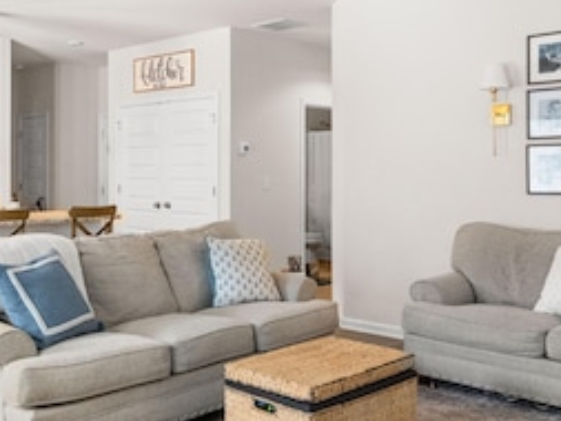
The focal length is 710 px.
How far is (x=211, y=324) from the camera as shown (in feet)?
11.9

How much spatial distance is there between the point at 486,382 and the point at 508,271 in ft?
2.68

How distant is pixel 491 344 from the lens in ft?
13.6

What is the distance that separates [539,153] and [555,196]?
0.95 ft

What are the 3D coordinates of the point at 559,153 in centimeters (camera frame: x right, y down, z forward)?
(175, -37, 494)

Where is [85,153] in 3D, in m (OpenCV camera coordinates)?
(-2.52, -0.73, 8.86)

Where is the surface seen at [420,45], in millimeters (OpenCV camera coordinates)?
(992, -1224, 5448)

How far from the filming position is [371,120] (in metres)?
5.74

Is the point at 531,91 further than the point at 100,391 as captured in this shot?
Yes

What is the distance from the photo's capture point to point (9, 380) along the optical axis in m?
2.78

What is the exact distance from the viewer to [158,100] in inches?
296

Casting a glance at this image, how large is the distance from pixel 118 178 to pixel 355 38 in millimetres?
3414

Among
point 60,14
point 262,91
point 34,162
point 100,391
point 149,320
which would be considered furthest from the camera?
point 34,162

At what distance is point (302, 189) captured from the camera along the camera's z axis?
7.76 metres

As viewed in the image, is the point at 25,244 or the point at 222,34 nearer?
the point at 25,244

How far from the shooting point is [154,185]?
7608 mm

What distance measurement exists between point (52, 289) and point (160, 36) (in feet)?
15.0

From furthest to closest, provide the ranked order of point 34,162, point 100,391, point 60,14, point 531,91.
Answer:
point 34,162
point 60,14
point 531,91
point 100,391

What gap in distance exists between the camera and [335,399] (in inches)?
112

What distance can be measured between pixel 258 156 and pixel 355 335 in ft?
7.49

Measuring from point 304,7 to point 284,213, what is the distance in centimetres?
223

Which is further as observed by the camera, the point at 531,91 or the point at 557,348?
the point at 531,91

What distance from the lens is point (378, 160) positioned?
5.72 metres
